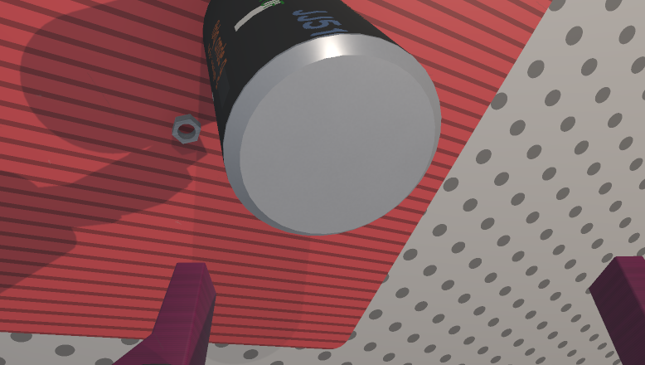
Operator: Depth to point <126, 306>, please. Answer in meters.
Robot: 0.302 meters.
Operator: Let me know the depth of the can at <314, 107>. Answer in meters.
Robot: 0.122 meters.
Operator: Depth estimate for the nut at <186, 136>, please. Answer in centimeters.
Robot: 24.5 centimeters.
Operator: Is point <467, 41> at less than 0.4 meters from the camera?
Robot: Yep.
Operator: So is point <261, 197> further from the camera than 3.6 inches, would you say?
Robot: Yep.
